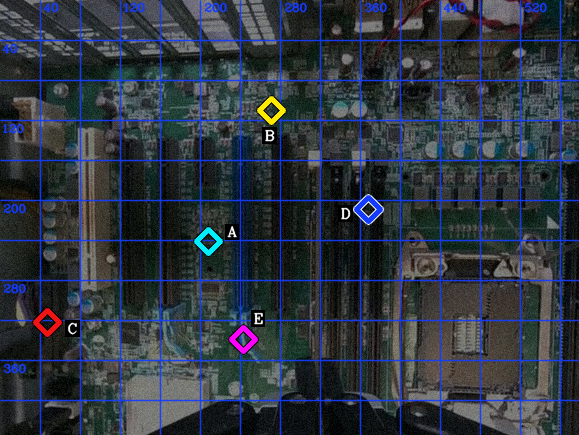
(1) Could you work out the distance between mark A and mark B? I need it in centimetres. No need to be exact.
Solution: Around 8 cm, point to point.
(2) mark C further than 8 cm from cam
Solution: Yes.
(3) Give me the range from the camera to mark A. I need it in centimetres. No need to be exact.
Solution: That's 21 cm.
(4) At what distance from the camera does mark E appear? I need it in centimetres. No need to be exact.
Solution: I'd estimate 19 cm.
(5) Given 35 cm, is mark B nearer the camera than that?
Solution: Yes.
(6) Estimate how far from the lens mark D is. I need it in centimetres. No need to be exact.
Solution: About 20 cm.
